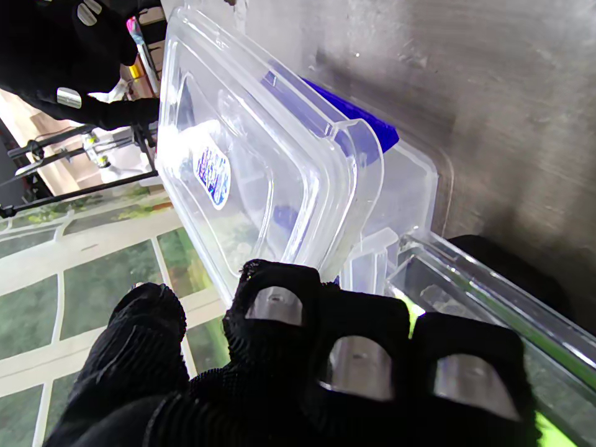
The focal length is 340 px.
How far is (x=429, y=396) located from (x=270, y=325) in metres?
0.041

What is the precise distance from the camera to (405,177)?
188 millimetres

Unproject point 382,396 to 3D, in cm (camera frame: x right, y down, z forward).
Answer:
(1.9, 3.9, 7.8)

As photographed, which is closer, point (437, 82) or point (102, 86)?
point (437, 82)

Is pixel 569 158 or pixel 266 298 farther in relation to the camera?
pixel 569 158

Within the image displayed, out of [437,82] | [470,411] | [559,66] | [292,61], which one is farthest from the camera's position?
[292,61]

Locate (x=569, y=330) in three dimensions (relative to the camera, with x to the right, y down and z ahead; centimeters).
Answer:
(9.1, 3.6, 12.3)

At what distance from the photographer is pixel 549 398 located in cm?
11.7

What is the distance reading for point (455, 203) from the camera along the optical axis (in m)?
0.192

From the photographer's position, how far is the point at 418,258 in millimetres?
166

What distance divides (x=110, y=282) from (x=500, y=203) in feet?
2.217

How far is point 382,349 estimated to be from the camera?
87mm

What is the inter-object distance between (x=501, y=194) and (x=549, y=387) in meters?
0.082

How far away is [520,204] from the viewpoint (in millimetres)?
158

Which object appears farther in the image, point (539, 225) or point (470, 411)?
point (539, 225)

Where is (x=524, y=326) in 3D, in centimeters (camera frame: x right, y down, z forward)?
(8.1, 3.7, 13.0)

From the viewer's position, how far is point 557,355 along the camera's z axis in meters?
0.121

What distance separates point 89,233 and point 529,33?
2.920ft

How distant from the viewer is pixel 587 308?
0.482 ft

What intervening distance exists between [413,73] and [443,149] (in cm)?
4.2

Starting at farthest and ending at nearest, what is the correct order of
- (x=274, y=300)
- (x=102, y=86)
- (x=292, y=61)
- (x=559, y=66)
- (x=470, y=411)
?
(x=292, y=61) > (x=102, y=86) > (x=559, y=66) > (x=274, y=300) > (x=470, y=411)

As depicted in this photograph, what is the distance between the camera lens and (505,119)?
0.495 ft

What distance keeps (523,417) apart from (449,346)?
19mm
